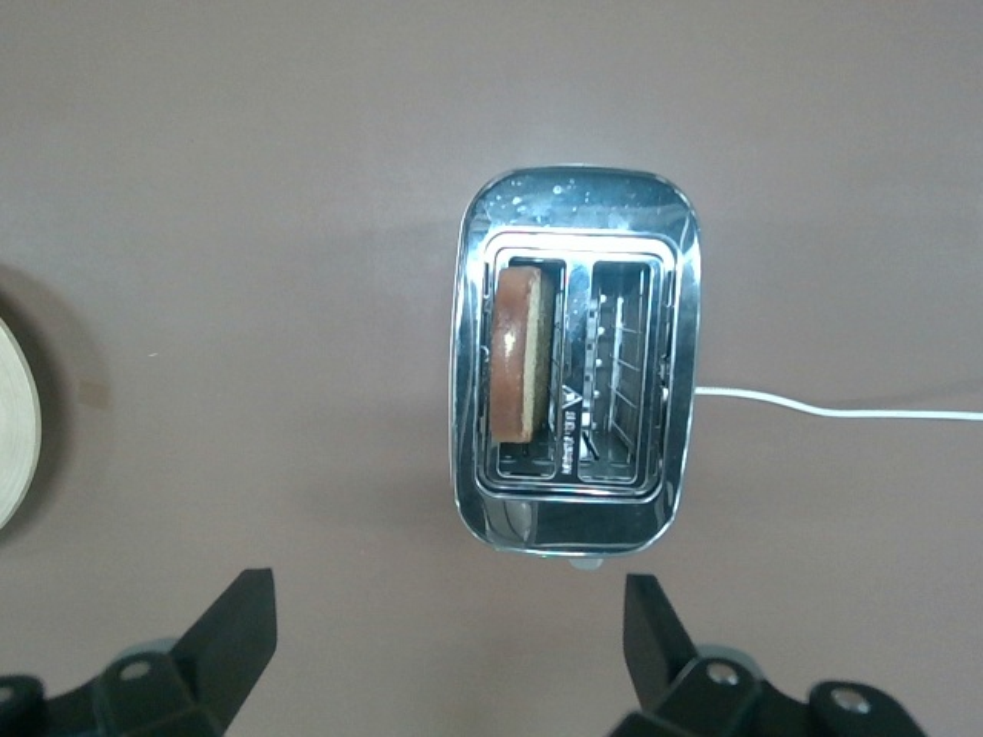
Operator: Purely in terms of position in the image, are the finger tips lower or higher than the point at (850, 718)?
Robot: In the image, the finger tips appear higher than the point at (850, 718).
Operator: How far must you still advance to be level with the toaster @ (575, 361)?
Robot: Around 8.5 inches forward.
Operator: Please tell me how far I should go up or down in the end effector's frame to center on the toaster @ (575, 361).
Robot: The gripper should go 1.6 inches up.
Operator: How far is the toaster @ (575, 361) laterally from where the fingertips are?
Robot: My estimate is 2.5 inches right.
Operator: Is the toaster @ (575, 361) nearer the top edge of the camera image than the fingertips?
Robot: Yes.
